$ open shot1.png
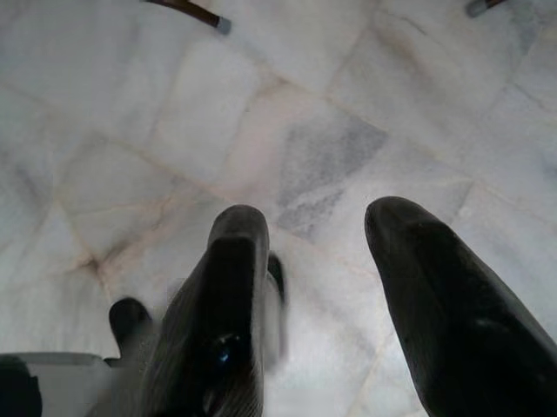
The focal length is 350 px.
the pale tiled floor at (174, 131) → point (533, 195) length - 68.3 cm
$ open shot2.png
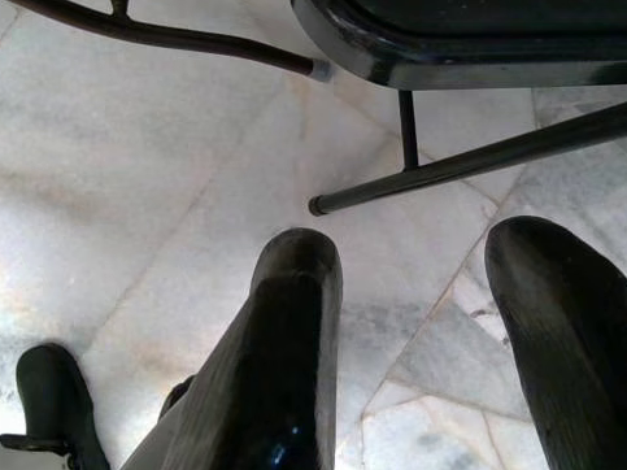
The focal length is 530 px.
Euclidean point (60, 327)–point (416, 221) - 45.5 cm
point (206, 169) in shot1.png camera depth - 65.6 cm
